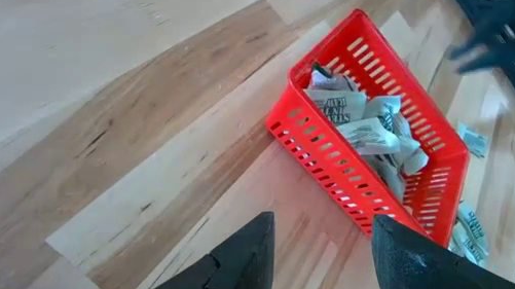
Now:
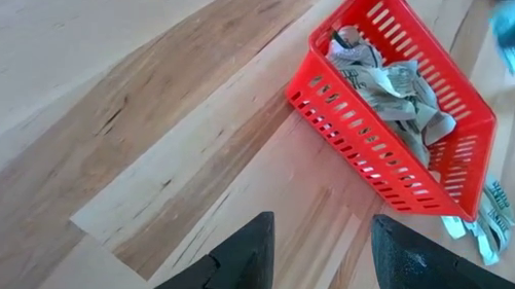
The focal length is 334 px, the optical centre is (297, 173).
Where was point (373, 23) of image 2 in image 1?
[353, 56]
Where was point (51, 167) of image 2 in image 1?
[29, 187]
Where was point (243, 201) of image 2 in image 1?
[221, 226]
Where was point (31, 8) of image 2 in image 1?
[21, 31]
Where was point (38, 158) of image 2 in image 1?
[16, 179]
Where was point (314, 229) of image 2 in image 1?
[291, 256]
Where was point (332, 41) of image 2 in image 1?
[314, 73]
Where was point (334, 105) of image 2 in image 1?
[312, 136]
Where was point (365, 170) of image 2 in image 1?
[342, 199]
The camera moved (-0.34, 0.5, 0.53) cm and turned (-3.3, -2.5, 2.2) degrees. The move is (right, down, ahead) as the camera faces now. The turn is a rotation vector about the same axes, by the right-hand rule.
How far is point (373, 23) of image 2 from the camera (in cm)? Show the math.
In image 1: (353, 56)
Lens distortion: small
Without the rotation = (353, 56) rotated by (3.3, 2.5, -2.2) degrees = (364, 30)
Parallax in x = 364 - 373 = -9 px, too small to triangulate
Depth by eye ≈ 25.1 cm
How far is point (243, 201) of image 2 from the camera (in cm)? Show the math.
In image 1: (221, 226)
Lens distortion: small
Without the rotation = (221, 226) rotated by (3.3, 2.5, -2.2) degrees = (238, 209)
Parallax in y = 209 - 201 = 8 px, too small to triangulate
Depth by eye ≈ 19.2 cm
